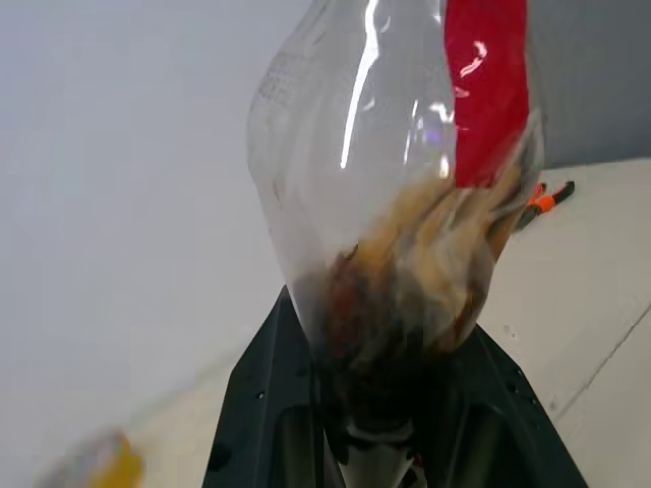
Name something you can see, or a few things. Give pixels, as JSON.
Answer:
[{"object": "red label", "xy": [487, 90]}, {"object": "little brown drink", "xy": [407, 286]}]

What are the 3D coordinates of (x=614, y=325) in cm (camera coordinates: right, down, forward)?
(24.4, 6.7, 33.2)

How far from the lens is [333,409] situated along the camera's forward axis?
0.224 feet

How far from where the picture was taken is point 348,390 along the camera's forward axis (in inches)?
2.55

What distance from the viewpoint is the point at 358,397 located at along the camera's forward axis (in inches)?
2.55

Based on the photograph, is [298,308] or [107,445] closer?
[298,308]

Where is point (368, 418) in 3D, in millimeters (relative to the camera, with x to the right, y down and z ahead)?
(7, 29, 67)

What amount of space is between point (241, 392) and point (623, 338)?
363mm

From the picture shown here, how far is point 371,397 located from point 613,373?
31.4cm

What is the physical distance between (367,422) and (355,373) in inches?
0.42

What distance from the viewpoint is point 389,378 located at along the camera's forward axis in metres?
0.06

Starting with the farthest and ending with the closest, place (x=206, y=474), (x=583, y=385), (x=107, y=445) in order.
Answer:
(x=107, y=445) > (x=583, y=385) > (x=206, y=474)

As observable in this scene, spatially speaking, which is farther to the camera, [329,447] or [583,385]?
[583,385]

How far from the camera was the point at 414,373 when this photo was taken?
0.207 ft

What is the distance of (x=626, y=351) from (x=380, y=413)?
0.33 meters

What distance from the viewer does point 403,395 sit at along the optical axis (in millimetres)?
65

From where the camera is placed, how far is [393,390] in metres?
0.06

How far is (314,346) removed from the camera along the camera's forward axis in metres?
0.07
